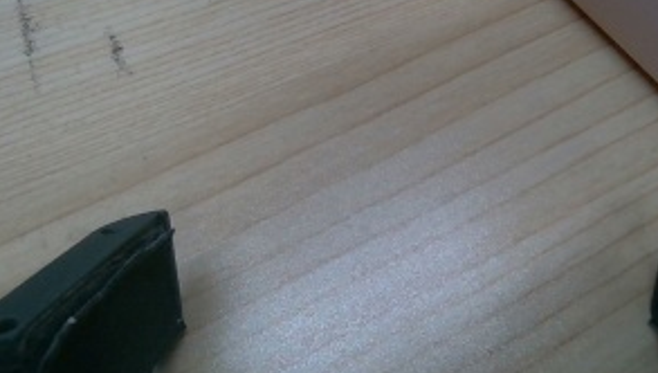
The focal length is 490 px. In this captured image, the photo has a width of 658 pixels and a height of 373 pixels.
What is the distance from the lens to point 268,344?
101mm

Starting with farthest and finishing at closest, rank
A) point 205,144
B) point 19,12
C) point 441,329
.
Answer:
1. point 19,12
2. point 205,144
3. point 441,329

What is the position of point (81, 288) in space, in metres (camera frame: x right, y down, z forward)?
(-0.031, 0.013, 0.064)

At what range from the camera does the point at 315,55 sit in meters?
0.133

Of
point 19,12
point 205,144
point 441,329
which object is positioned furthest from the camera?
point 19,12

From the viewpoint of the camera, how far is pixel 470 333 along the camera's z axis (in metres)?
0.100

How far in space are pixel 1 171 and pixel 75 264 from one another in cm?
6.8

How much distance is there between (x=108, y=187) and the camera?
118mm

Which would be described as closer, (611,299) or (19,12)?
(611,299)

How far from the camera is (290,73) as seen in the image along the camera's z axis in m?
0.131

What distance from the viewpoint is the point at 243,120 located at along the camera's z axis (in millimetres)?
125

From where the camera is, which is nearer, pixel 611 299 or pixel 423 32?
pixel 611 299

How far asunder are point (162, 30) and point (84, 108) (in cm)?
3.0

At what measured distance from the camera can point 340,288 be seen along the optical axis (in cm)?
10.5

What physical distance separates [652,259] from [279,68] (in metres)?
0.102

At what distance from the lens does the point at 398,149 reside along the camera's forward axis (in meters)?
0.120

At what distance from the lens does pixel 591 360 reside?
0.096 m

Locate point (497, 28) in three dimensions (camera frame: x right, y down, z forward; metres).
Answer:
(0.048, -0.045, 0.136)

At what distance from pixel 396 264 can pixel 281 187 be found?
0.106 ft

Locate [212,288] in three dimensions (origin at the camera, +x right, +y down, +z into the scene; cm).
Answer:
(-2.5, 2.2, 10.6)

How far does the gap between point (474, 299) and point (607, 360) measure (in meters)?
0.030

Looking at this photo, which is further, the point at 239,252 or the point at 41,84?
the point at 41,84

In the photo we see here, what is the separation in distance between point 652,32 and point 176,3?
0.128 metres
